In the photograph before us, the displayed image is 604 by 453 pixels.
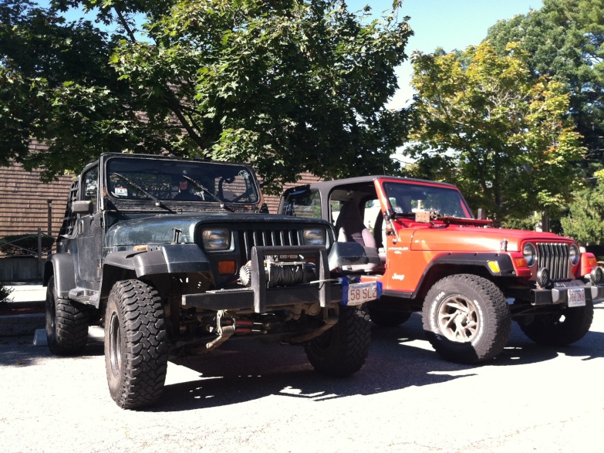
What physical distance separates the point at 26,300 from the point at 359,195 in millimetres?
7244

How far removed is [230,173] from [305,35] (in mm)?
3854

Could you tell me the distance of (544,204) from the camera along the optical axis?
15691 millimetres

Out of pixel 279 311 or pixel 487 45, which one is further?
pixel 487 45

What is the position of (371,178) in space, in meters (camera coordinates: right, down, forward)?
(0.88, -0.61, 7.81)

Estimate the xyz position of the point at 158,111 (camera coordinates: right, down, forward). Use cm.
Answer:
(-246, -197, 1057)

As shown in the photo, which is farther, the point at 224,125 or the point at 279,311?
the point at 224,125

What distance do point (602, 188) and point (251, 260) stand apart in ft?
81.2

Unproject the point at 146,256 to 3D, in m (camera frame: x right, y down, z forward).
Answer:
(-1.14, 0.22, 4.54)

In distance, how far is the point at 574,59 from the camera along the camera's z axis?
122 feet

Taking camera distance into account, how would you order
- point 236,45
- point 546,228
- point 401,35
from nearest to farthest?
1. point 236,45
2. point 401,35
3. point 546,228

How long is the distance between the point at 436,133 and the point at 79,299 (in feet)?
32.9

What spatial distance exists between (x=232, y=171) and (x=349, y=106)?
4.65 metres

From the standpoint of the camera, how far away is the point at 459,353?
252 inches

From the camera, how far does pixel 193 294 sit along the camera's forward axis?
440cm

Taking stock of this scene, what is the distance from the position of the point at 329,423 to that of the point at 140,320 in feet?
5.13

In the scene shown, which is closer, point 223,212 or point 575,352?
point 223,212

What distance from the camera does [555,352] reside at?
7.20 meters

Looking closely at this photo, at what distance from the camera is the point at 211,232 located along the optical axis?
4.81 metres

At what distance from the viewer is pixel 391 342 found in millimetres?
7935

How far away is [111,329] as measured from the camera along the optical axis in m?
4.97

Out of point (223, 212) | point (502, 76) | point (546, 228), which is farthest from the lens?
point (546, 228)

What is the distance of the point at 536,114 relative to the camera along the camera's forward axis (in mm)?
16088
